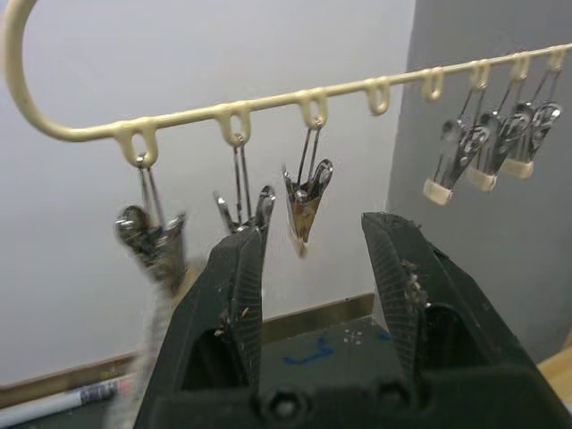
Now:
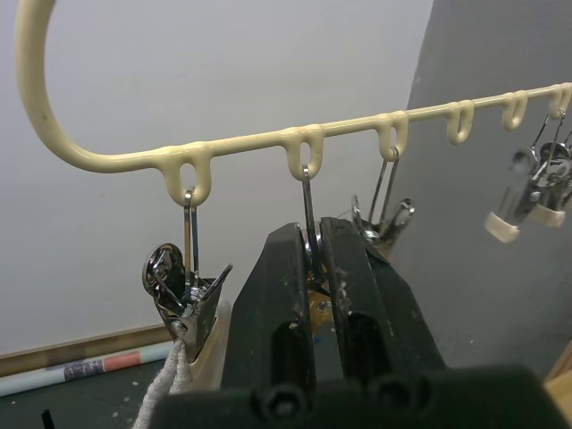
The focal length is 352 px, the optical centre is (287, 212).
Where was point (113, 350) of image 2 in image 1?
[128, 371]
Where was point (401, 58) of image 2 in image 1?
[389, 66]
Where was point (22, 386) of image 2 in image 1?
[42, 411]
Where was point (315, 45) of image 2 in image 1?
[303, 61]
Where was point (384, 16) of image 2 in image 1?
[368, 28]
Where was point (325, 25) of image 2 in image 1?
[311, 41]
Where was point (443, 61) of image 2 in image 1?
[429, 65]
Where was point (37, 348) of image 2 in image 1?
[55, 372]
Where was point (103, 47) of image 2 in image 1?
[103, 80]
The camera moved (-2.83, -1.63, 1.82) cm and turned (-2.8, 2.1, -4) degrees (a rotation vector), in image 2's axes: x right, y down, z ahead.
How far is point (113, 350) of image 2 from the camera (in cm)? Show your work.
In image 1: (128, 371)
Lens distortion: small
With the camera's turn undone = (128, 371) rotated by (2.8, -2.1, 4) degrees = (105, 342)
Shift in x = 105 - 113 = -8 px, too small to triangulate
Estimated depth ≈ 97.7 cm
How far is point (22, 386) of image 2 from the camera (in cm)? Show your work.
In image 1: (42, 411)
Lens distortion: small
With the camera's turn undone = (42, 411) rotated by (2.8, -2.1, 4) degrees = (16, 376)
Shift in y = 376 - 386 = -10 px
Pixels from centre = 376 - 212 = 164 px
Depth = (focal length * move down - pixels from centre * move ahead) / shift = (352 * (-1.63) - 164 * 1.82) / (-10) = (-573.76 - 298.48) / (-10) = -872.24 / (-10) = 87.2 cm
